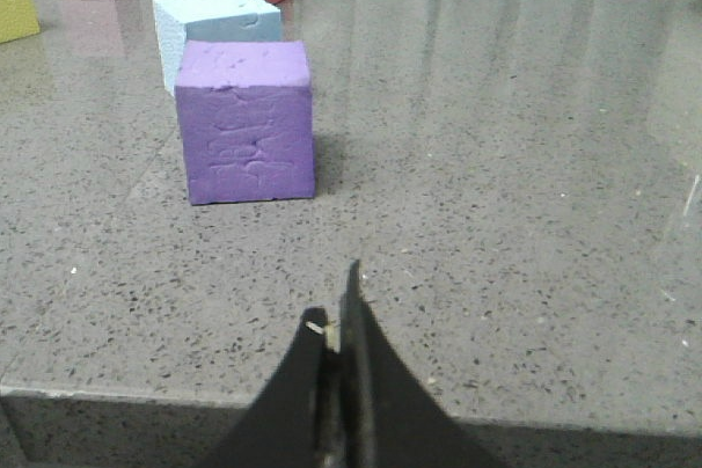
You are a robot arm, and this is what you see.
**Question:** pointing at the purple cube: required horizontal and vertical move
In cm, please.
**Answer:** left 3.9 centimetres / up 1.3 centimetres

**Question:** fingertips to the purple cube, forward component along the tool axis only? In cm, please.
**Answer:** roughly 14.7 centimetres

